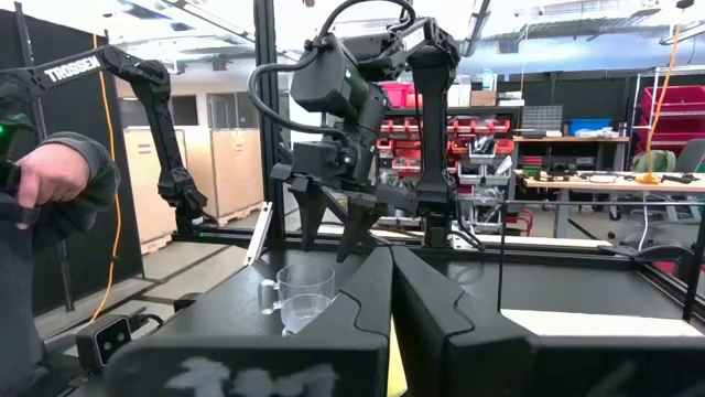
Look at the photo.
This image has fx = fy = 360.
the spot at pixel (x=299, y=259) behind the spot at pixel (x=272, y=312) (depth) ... 21.1 cm
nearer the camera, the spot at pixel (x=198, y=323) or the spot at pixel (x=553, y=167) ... the spot at pixel (x=198, y=323)
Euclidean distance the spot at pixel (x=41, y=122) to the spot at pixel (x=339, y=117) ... 251.2 cm
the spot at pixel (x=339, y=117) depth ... 40.0 cm
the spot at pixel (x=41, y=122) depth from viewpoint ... 208.2 cm
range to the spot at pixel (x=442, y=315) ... 6.4 cm
